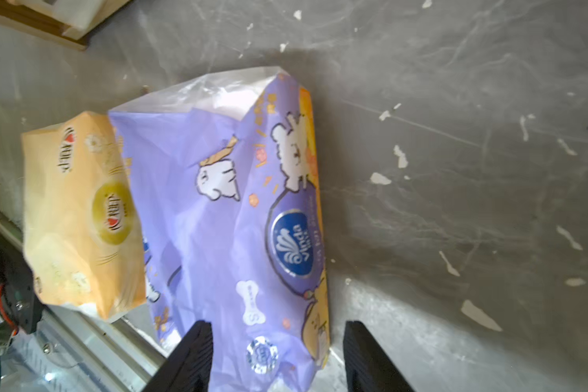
Q1. Moving rightward in the image from the lavender plastic-wrapped tissue pack at (217, 139), is the gripper heading away from or toward the pale yellow pack at (83, 232)?
A1. away from

Q2. If the lavender plastic-wrapped tissue pack at (217, 139) slides right in the image, does the sideways gap between it and the pale yellow pack at (83, 232) get smaller?
A2. no

